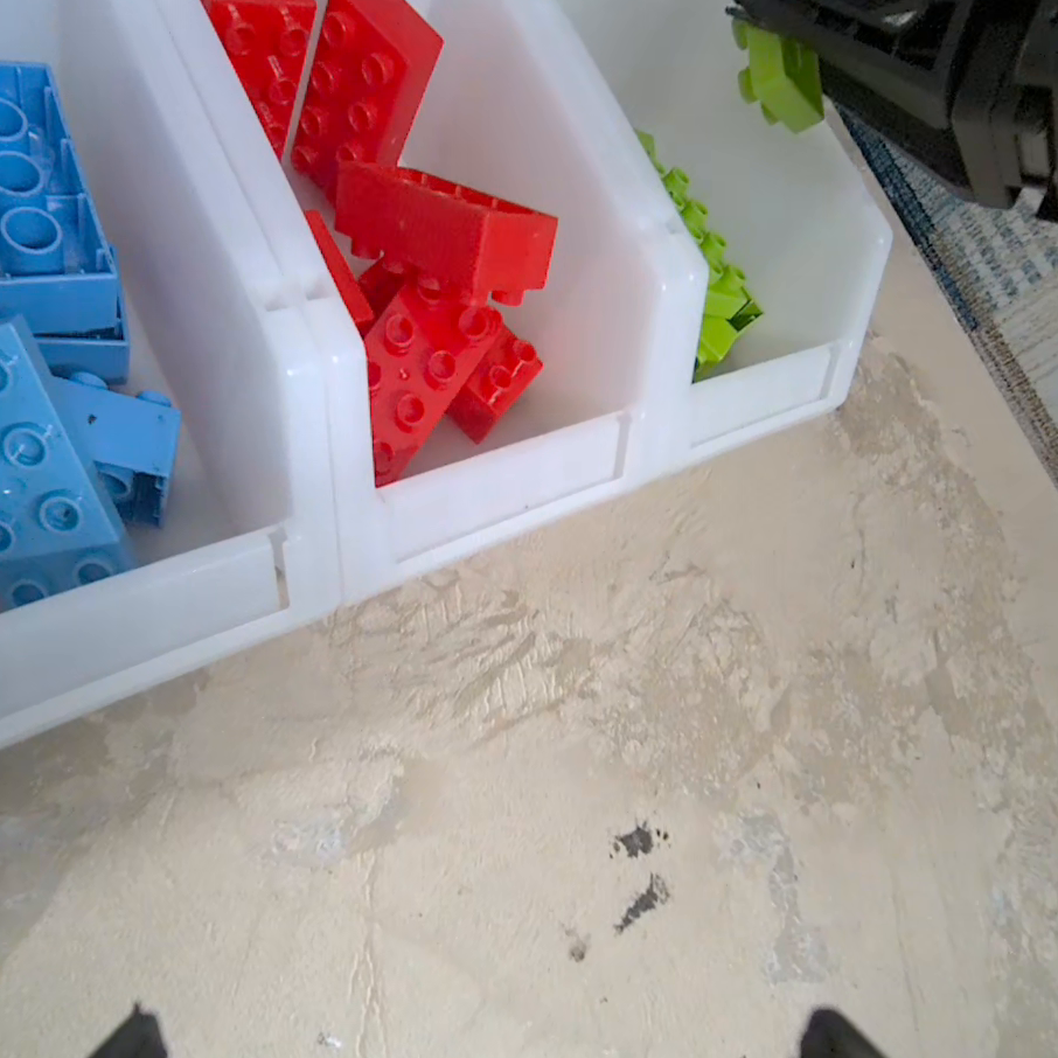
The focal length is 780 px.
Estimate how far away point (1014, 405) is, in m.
0.50
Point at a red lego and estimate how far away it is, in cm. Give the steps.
Position in the image: (381, 43)
Endpoints: (309, 72), (420, 101)
Span in pixels = sqrt((420 - 309)**2 + (101 - 72)**2) = 115 px
Physical span ~ 3.7 cm
Distance = focal length * physical span / span in pixels = 780 * 3.7 / 115 = 25.1 cm
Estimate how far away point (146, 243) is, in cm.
20.6
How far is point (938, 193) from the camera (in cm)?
50.7
